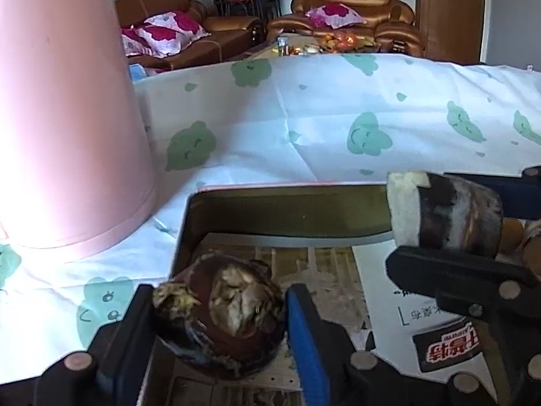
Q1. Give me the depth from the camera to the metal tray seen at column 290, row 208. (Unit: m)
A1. 0.206 meters.

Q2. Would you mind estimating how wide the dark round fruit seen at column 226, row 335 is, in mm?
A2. 39 millimeters.

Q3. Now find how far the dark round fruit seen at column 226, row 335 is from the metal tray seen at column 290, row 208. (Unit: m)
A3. 0.120 meters.

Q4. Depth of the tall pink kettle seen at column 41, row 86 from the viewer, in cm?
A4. 17.2 centimeters.

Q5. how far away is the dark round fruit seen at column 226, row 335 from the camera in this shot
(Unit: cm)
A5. 9.8 centimeters.

